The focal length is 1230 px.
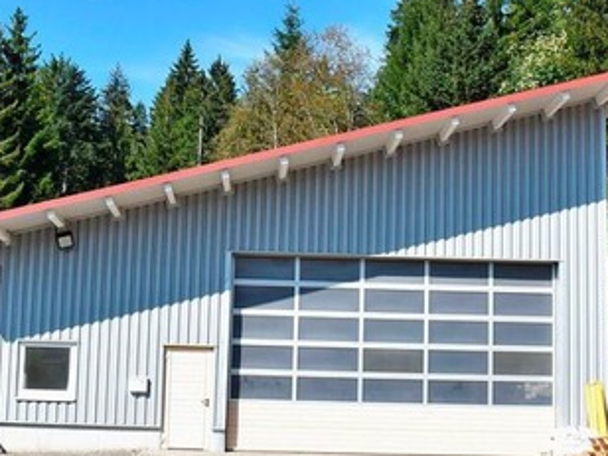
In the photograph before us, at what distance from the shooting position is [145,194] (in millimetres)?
21746

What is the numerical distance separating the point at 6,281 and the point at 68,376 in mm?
2015

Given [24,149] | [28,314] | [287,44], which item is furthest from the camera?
[287,44]

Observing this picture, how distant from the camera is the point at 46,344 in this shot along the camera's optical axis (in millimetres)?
21604

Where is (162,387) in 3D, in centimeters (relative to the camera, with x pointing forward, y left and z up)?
(2178, 252, -285)

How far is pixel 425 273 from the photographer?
22628 mm

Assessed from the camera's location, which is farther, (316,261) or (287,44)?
(287,44)

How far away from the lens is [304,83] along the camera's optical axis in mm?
52691

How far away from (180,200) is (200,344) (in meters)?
2.64

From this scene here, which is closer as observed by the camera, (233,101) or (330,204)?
(330,204)

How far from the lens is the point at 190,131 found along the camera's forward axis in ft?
222

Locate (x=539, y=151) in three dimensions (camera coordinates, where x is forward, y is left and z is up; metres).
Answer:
(22.86, -4.34, 1.42)

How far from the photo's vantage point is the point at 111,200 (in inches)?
845

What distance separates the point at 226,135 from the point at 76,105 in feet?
59.7

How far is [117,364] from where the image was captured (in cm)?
2167

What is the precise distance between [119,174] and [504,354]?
4853cm

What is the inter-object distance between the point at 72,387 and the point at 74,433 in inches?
31.5

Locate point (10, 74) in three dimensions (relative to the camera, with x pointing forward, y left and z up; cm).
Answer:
(4883, 1175, 618)

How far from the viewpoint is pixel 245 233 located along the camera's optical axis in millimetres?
22256

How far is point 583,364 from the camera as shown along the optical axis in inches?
882

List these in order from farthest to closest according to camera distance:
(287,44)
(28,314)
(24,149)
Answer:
1. (287,44)
2. (24,149)
3. (28,314)

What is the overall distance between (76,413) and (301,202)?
5538mm

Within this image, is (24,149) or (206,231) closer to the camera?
(206,231)
